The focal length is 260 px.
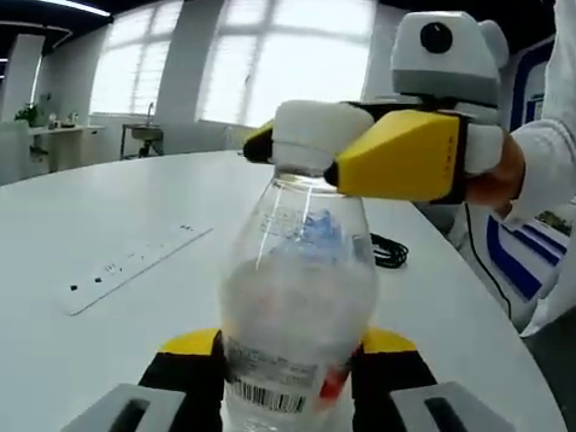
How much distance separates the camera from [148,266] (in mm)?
287

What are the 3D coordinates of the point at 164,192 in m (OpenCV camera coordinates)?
(-0.301, -0.058, 0.567)

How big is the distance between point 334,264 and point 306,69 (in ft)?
8.58

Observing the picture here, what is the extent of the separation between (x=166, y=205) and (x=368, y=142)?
0.52 metres

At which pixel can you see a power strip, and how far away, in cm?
[136,267], 27.8 cm

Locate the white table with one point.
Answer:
(16,331)

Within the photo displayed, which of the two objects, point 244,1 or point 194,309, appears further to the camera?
point 244,1

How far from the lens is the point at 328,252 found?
73mm

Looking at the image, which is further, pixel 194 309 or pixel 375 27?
pixel 375 27

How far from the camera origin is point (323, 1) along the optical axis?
197.4cm

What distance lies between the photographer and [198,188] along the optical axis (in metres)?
0.66

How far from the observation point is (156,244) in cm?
34.2

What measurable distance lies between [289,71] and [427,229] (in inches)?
85.75

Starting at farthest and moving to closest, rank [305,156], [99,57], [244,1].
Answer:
[99,57]
[244,1]
[305,156]

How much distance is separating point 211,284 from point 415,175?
0.28m

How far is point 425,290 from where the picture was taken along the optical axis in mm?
374

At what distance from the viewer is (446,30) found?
101mm

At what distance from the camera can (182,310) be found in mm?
234

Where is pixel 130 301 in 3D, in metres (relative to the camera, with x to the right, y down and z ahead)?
(-0.167, 0.089, 0.221)

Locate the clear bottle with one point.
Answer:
(297, 307)
